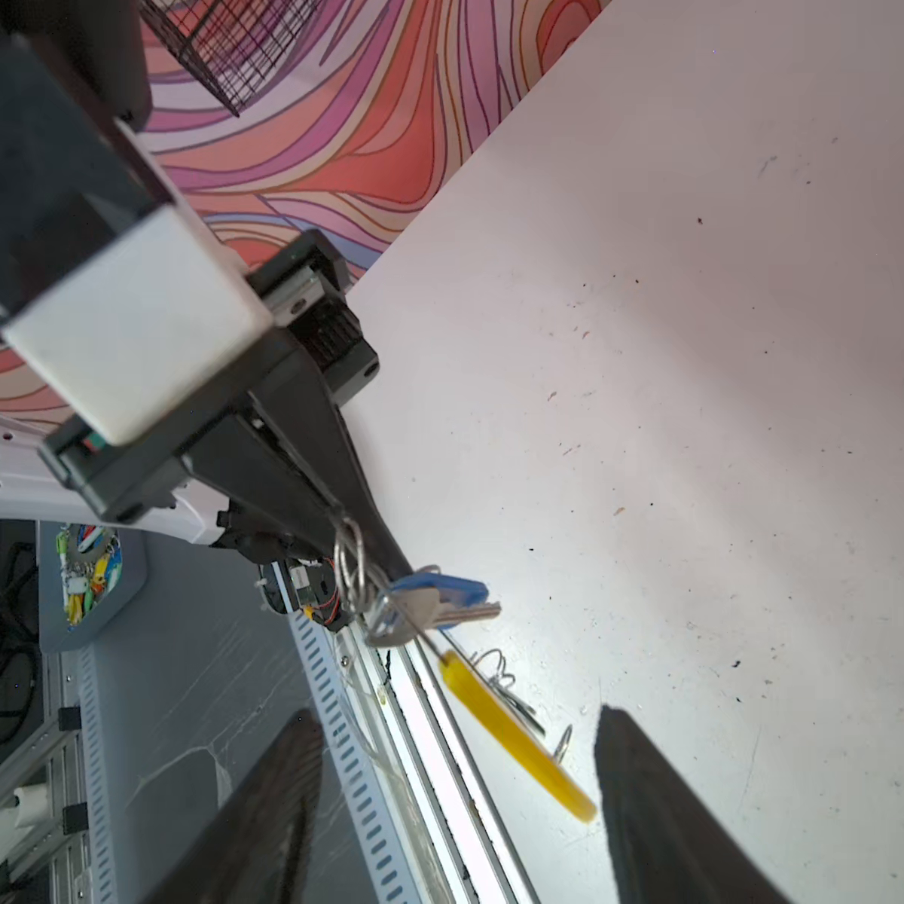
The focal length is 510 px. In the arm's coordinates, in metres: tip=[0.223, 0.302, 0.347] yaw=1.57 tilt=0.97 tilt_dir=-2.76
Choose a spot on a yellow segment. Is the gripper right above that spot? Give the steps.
Yellow segment: at (515, 735)
Going straight down, the gripper lands at: (496, 728)
Offset right in the image ≈ 0.003 m
Offset up in the image ≈ -0.001 m
Image right, in the arm's axes = (cos(yaw), sin(yaw)) = (cos(1.57), sin(1.57)) = (0.001, 1.000)
Image up, in the arm's axes = (-sin(yaw), cos(yaw)) = (-1.000, 0.001)
Move = offset right × image right + offset up × image up = 0.003 × (0.001, 1.000) + (-0.001) × (-1.000, 0.001) = (0.001, 0.003) m
Target = tip + move = (0.223, 0.302) + (0.001, 0.003) = (0.224, 0.305) m
Length of the move = √(0.001² + 0.003²) = 0.003 m
Lined up (within 0.02 m)? 0.003 < 0.02, so yes
